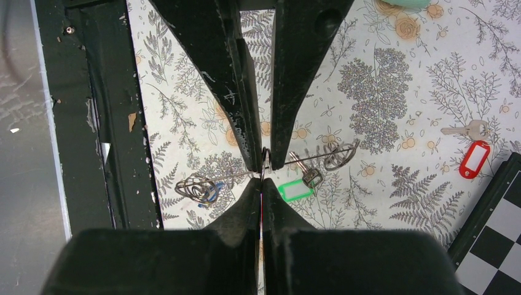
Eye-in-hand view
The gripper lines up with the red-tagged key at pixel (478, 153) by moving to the right.
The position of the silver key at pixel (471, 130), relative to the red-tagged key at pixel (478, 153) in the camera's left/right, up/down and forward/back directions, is 1 cm left, 3 cm up and 0 cm forward.
